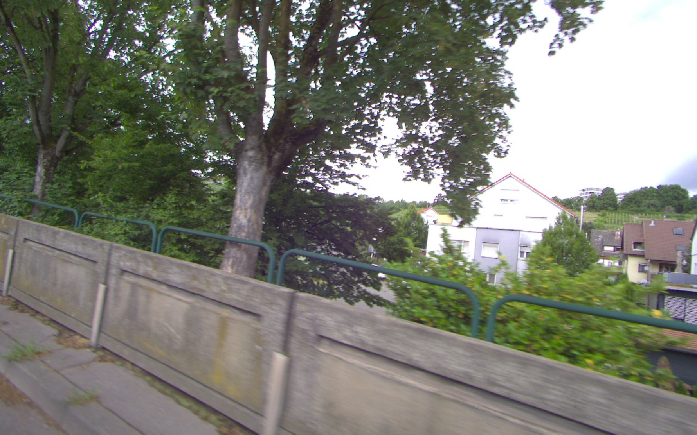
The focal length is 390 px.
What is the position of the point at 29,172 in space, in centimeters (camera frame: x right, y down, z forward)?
(-977, -132, 1207)

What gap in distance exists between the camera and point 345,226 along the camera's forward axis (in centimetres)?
977

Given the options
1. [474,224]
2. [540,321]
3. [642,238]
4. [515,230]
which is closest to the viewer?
[540,321]

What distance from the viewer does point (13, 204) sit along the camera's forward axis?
40.7 feet

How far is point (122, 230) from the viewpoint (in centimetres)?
788

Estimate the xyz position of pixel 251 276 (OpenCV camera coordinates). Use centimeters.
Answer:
(-165, 97, 662)

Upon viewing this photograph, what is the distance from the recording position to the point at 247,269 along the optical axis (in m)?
6.46

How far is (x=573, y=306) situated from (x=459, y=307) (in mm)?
1257

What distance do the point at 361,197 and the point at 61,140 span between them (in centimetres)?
842

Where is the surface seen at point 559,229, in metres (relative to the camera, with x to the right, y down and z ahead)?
(16.92, 0.91, 30.69)

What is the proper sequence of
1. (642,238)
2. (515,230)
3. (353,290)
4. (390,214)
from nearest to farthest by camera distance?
(353,290), (390,214), (515,230), (642,238)

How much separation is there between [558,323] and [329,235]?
6294 millimetres

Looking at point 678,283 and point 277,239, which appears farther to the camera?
point 678,283

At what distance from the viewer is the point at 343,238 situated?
967cm

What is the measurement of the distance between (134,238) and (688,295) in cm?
3129

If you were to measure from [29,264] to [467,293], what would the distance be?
480cm

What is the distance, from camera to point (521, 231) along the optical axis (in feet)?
121

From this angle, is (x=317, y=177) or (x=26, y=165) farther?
(x=26, y=165)

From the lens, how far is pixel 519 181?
37701 mm

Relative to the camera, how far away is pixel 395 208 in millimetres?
12155

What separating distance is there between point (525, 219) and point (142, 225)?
3614 cm

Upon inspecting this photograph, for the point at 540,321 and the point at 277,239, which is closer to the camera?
the point at 540,321

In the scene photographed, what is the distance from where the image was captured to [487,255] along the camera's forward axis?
3785 cm
